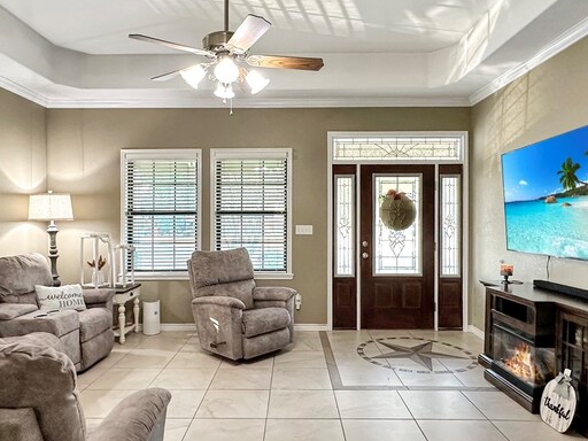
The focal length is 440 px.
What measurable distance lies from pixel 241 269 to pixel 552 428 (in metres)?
3.15

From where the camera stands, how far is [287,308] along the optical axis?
4.73m

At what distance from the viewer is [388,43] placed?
458cm

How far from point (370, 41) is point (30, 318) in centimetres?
412

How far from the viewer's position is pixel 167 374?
3.98 metres

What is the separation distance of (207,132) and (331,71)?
171cm

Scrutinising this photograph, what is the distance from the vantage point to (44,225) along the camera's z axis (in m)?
5.33

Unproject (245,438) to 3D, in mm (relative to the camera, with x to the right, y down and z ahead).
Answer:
(-315, 1398, 2861)

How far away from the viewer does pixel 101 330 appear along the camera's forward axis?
427 cm

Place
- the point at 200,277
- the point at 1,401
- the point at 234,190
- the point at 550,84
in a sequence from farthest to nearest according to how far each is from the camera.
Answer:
the point at 234,190, the point at 200,277, the point at 550,84, the point at 1,401

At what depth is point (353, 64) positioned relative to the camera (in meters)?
4.91

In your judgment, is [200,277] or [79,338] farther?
[200,277]

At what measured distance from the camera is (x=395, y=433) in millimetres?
2944

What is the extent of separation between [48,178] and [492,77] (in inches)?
209

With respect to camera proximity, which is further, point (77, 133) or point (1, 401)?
point (77, 133)

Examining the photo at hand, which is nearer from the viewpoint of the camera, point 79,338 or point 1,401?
point 1,401

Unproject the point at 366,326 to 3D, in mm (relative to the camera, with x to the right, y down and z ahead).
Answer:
(912, 1327, 5555)

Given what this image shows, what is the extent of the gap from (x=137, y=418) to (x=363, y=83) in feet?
13.8

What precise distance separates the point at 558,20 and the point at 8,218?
545 cm

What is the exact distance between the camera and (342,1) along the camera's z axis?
11.8ft

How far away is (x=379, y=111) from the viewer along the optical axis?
5.48 metres

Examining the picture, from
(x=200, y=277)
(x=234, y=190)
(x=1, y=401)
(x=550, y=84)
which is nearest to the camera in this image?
(x=1, y=401)

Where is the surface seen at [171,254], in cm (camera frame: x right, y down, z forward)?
(-154, 42, 550)
